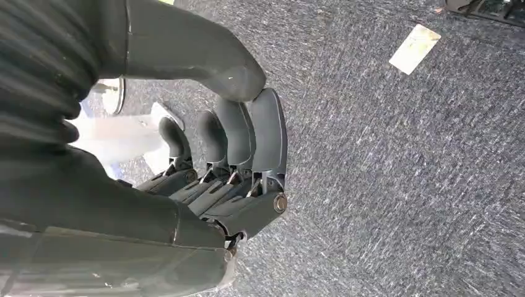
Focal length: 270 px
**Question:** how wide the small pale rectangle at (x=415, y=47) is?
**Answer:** 5.4 centimeters

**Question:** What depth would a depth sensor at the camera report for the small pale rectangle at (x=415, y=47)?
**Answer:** 54.7 centimeters

